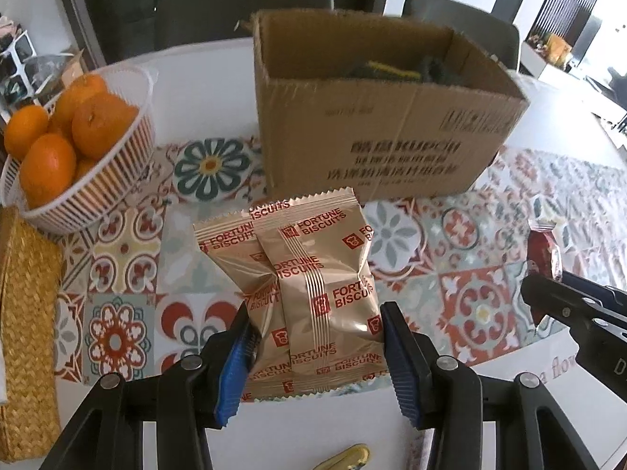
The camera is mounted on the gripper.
Would the tan biscuit packet @ (315, 239) slide through a gap that the cardboard box @ (383, 138) only barely fits through?
=> yes
Right or left: which direction should I push the patterned cloth @ (142, 300) to close its gap with the photo's centre line?
=> right
Which is less likely to get stuck when fed through a small hole, the tan biscuit packet @ (315, 239) or the cardboard box @ (383, 138)?
=> the tan biscuit packet
